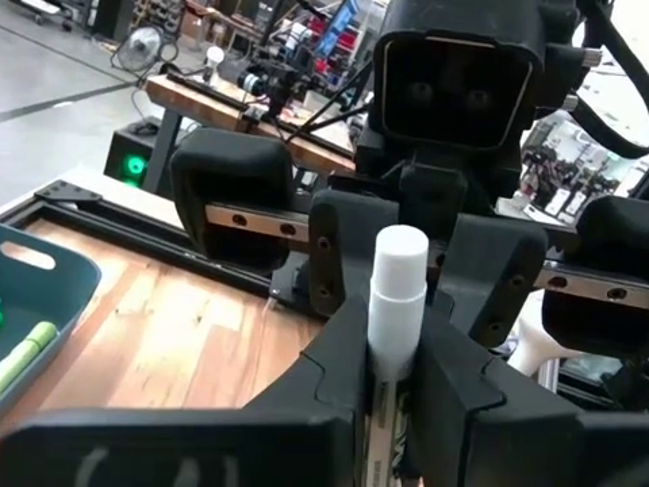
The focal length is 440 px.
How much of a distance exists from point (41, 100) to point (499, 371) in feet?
12.787

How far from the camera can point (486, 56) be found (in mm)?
128

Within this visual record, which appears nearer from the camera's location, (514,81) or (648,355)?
(514,81)

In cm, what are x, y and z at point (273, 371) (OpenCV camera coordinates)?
(-5.7, 14.6, 50.4)

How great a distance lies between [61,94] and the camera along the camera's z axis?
3480 mm

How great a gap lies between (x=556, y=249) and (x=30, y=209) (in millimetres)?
598

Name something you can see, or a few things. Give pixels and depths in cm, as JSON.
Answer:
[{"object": "marker", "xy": [396, 305], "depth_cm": 7.8}, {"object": "teal bin", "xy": [10, 332], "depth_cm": 40.0}]

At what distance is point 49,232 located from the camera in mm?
555

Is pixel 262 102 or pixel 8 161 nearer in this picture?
pixel 262 102

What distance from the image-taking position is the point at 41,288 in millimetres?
419

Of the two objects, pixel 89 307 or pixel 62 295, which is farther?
pixel 89 307

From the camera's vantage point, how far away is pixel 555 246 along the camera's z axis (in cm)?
15.5

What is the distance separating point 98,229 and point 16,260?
0.175m

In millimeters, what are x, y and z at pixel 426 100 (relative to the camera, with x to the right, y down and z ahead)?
(35, -48, 147)

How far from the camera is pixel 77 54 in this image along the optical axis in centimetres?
454.9

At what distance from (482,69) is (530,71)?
0.014 m

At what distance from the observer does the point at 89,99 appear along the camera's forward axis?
3685 millimetres

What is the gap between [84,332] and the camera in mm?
446
